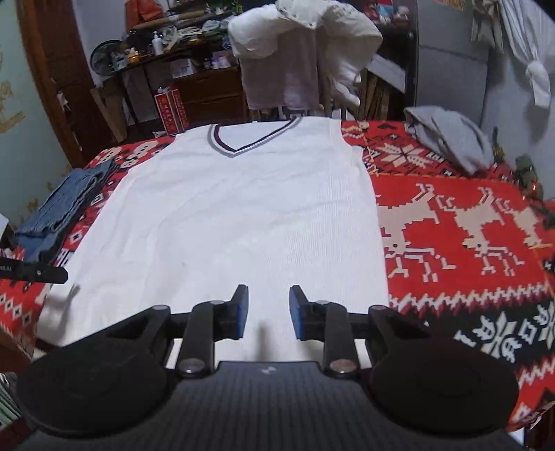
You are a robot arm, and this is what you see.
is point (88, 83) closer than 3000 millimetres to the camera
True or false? True.
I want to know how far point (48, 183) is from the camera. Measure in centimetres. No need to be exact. 122
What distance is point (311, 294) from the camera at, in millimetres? 219
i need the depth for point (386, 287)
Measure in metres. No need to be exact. 0.21
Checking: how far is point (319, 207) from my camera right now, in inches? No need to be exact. 12
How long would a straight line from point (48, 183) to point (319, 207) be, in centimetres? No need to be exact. 179
